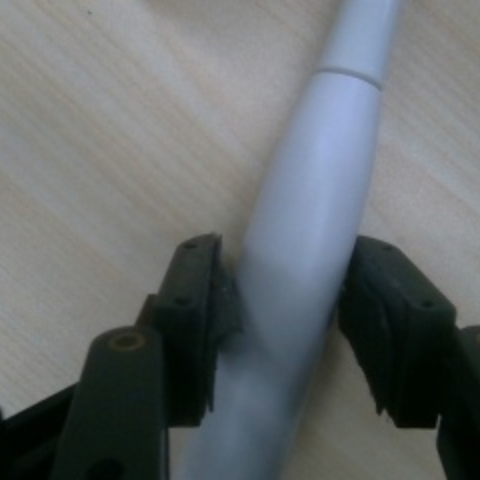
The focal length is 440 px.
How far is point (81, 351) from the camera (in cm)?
12.3
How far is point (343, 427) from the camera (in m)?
0.12
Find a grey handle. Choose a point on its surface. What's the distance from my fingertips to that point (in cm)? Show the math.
Where the fingertips would meet: at (277, 273), depth ≈ 11.2 cm
Grey handle: at (315, 201), depth ≈ 8.5 cm
Ahead = object depth − fingertip depth = 8.5 − 11.2 = -2.7 cm
Right of the fingertips ≈ 0.5 cm
Down from the fingertips ≈ -1.6 cm
Total distance = √(ahead² + right² + down²) = √((-2.7)² + 0.5² + (-1.6)²) = 3.2 cm
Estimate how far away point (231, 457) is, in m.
0.09
